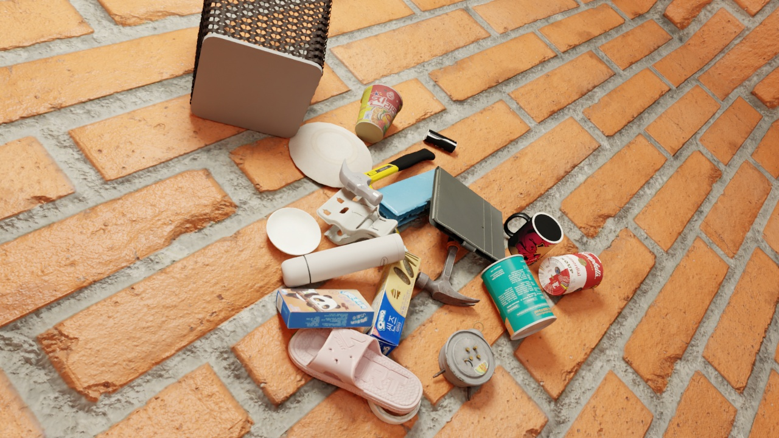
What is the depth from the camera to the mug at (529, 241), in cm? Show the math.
Edges: (505, 231), (563, 231)
True span parallel to the image plane ≈ 13.2 cm
Apparent span = 563 − 505 = 58 px
Focal length ≈ 560 px
Depth = focal length × true span / apparent span = 560 × 13.2 / 58 = 127.4 cm
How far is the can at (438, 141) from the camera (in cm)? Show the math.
Edges: (425, 135), (455, 148)
True span parallel to the image plane ≈ 8.1 cm
Apparent span = √((455 − 425)² + (148 − 135)²) = 33 px
Depth = focal length × true span / apparent span = 560 × 8.1 / 33 = 137.5 cm
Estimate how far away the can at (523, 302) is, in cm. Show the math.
Edges: (498, 260), (535, 332)
True span parallel to the image plane ≈ 16.7 cm
Apparent span = √((535 − 498)² + (332 − 260)²) = 81 px
Depth = focal length × true span / apparent span = 560 × 16.7 / 81 = 115.5 cm
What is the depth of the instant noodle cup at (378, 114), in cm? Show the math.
Edges: (390, 87), (360, 139)
True span parallel to the image plane ≈ 13.8 cm
Apparent span = √((390 − 360)² + (139 − 87)²) = 60 px
Depth = focal length × true span / apparent span = 560 × 13.8 / 60 = 128.8 cm
